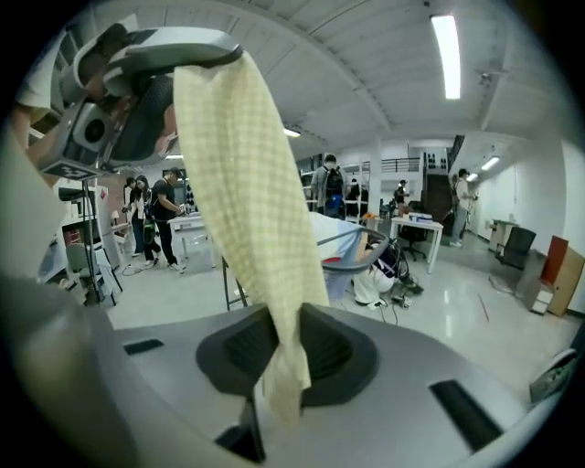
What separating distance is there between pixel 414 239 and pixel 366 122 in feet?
9.200

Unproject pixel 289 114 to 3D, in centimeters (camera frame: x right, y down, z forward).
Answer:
(-11.7, -263.9, 239.7)

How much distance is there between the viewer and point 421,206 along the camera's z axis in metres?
2.226

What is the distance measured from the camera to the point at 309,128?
300.6 cm

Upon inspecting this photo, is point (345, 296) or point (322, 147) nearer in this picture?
point (345, 296)

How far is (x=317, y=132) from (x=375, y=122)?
1519 millimetres

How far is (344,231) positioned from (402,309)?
1.212 m

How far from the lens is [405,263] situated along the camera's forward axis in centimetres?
113.3

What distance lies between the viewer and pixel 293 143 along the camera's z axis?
3.919m

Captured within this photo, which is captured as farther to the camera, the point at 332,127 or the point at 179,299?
the point at 332,127

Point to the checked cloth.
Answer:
[246, 182]

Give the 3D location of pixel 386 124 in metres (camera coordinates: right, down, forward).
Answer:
(1.919, -2.351, 2.086)

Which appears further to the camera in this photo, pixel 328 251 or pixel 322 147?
pixel 322 147

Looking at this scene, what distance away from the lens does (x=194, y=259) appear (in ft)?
7.379

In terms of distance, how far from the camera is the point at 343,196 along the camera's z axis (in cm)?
193.5

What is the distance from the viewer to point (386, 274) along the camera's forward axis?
45.85 inches

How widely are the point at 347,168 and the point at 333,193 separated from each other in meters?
1.711

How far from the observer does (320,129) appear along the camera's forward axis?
302.9 centimetres
